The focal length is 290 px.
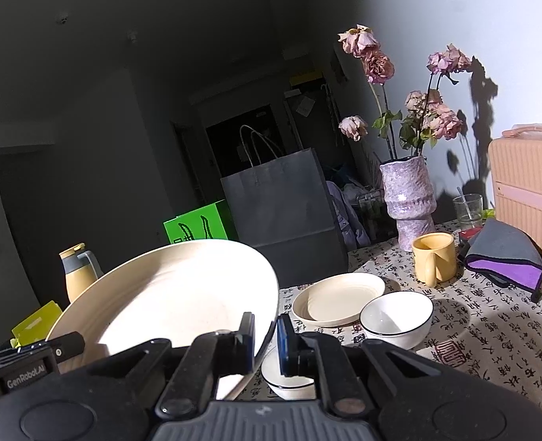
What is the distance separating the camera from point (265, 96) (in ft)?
15.567

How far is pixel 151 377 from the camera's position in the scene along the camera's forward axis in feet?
0.208

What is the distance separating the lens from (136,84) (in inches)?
115.63

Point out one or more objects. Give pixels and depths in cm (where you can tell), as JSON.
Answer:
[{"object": "dark grey paper bag", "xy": [283, 207], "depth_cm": 74.1}, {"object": "smaller cream plate", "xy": [339, 300], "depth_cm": 61.2}, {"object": "folded grey-and-purple cloth", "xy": [505, 261], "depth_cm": 41.3}, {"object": "pink ribbed case", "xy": [536, 199]}, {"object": "yellow mug", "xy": [433, 258], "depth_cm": 50.4}]

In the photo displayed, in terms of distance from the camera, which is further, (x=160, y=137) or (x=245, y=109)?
(x=245, y=109)

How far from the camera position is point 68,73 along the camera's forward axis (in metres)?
2.333

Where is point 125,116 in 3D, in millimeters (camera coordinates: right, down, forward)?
(-1617, -1208, 2892)

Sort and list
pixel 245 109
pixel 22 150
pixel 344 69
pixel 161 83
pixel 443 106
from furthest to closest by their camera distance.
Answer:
1. pixel 245 109
2. pixel 161 83
3. pixel 22 150
4. pixel 344 69
5. pixel 443 106

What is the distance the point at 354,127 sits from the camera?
0.738m

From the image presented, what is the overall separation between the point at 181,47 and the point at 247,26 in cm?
80.9

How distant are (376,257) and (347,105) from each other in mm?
2271

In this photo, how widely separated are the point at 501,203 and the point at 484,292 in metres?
0.260

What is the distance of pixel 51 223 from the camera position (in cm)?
306.8

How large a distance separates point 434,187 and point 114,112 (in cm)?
322.9

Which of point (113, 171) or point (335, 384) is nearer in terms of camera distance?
point (335, 384)

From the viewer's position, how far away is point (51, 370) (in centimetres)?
12.3

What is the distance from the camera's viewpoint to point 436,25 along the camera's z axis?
708mm

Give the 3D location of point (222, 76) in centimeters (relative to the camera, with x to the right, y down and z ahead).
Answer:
(-75.0, -231.9, 425.5)
